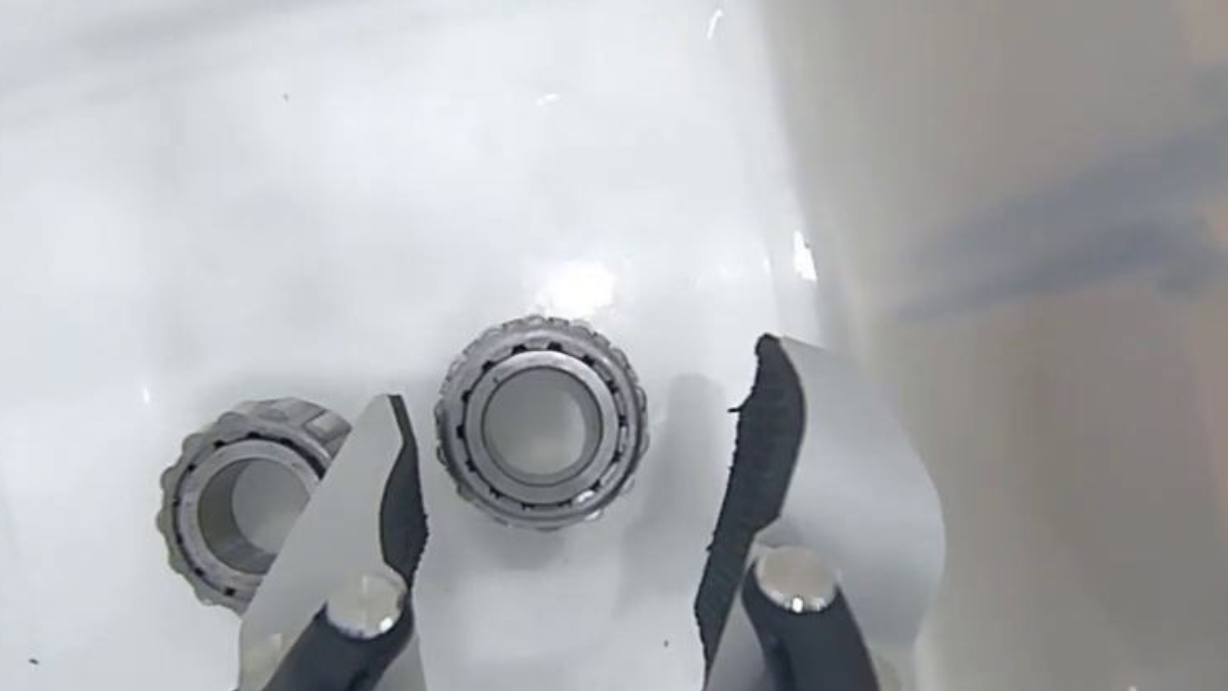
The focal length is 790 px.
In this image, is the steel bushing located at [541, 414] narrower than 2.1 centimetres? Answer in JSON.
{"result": false}
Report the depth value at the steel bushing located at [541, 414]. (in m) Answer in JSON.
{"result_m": 0.140}
